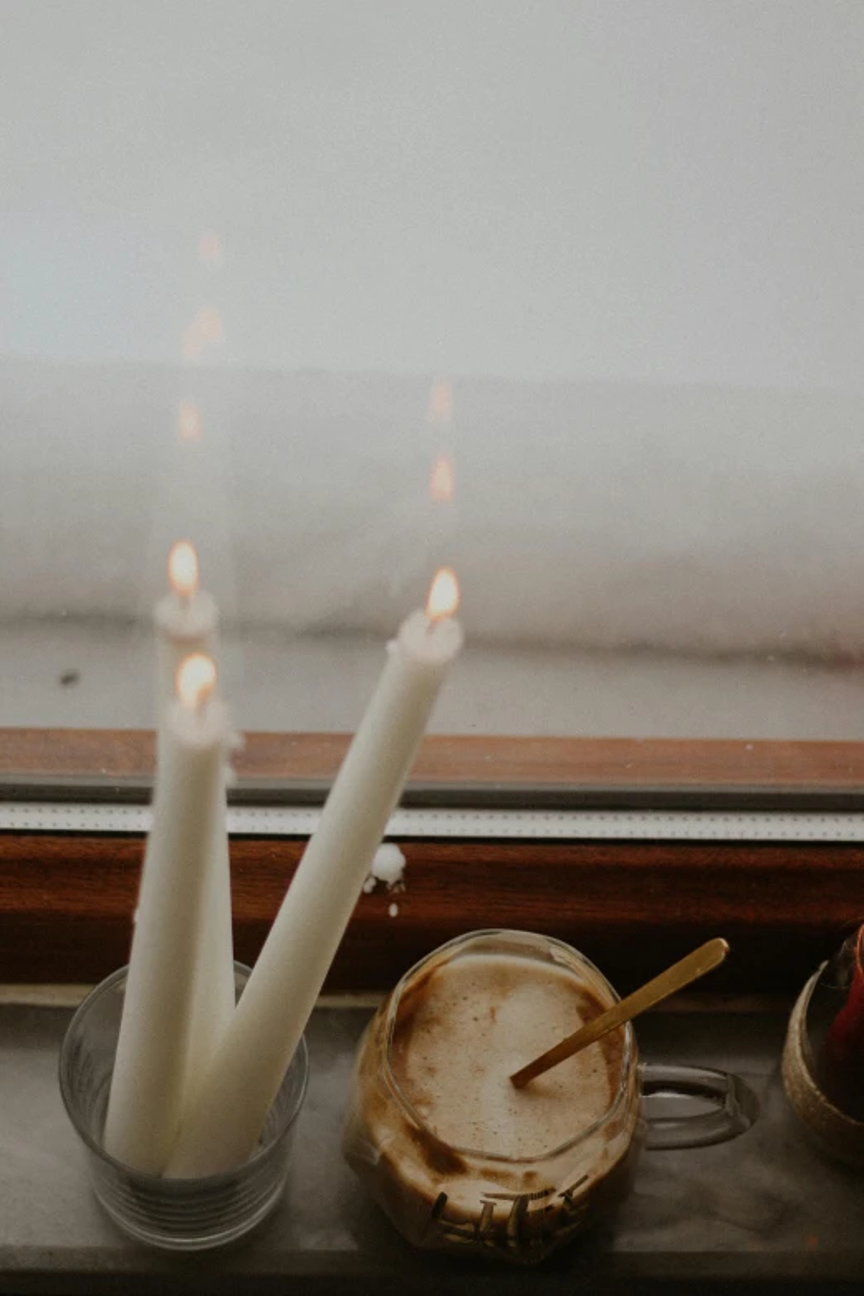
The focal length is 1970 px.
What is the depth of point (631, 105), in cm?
64.4
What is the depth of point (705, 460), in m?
0.712
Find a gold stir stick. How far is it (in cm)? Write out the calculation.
Position in the image: (628, 1008)
Endpoints: (513, 1083), (725, 944)
Span in the image = √((725 − 513)² + (1083 − 944)²) = 254 px
Actual span ≈ 7.8 cm
Depth = focal length × actual span / span in the image = 1970 × 7.8 / 254 = 60.5 cm
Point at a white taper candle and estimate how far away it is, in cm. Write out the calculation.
Position in the image: (321, 899)
Endpoints: (202, 1172), (451, 576)
Span in the image = √((451 − 202)² + (1172 − 576)²) = 646 px
Actual span ≈ 18.5 cm
Depth = focal length × actual span / span in the image = 1970 × 18.5 / 646 = 56.4 cm
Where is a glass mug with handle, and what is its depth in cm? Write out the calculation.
Position in the image: (505, 1132)
Endpoints: (350, 1096), (753, 1109)
Span in the image = √((753 − 350)² + (1109 − 1096)²) = 403 px
Actual span ≈ 13.3 cm
Depth = focal length × actual span / span in the image = 1970 × 13.3 / 403 = 65.0 cm
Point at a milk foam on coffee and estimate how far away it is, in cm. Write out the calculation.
Position in the image: (492, 1046)
Endpoints: (399, 1013), (611, 1101)
Span in the image = √((611 − 399)² + (1101 − 1013)²) = 230 px
Actual span ≈ 7.7 cm
Depth = focal length × actual span / span in the image = 1970 × 7.7 / 230 = 66.0 cm
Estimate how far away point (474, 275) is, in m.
0.665
